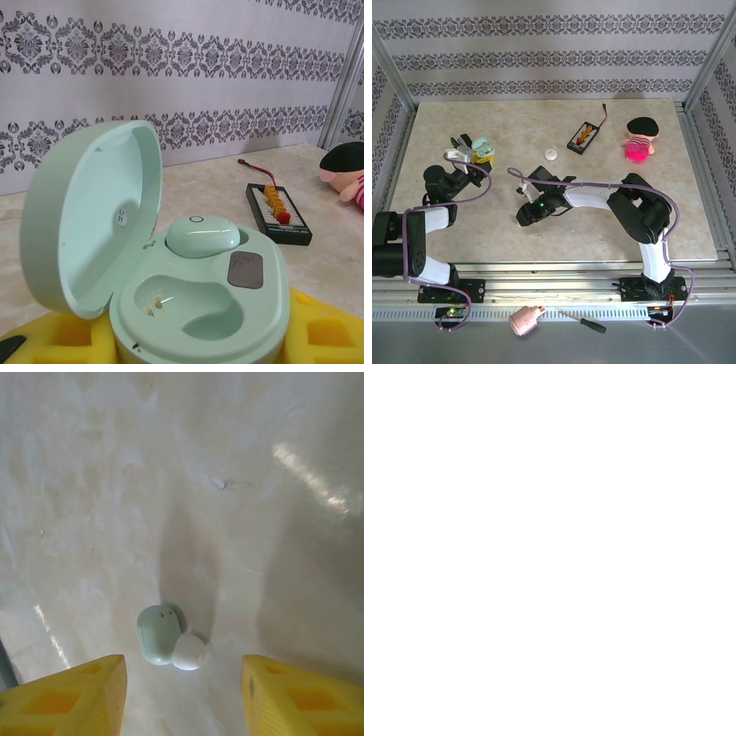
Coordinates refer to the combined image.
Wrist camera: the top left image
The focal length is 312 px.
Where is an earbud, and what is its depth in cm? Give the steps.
Position in the image: (202, 235)
Edge pixels: (166, 237), (239, 237)
Span in the image = 239 − 166 = 73 px
Actual span ≈ 2.1 cm
Distance = focal length × actual span / span in the image = 312 × 2.1 / 73 = 9.0 cm
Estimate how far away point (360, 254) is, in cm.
43.6
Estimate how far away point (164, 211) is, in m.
0.463
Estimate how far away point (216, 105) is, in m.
0.614
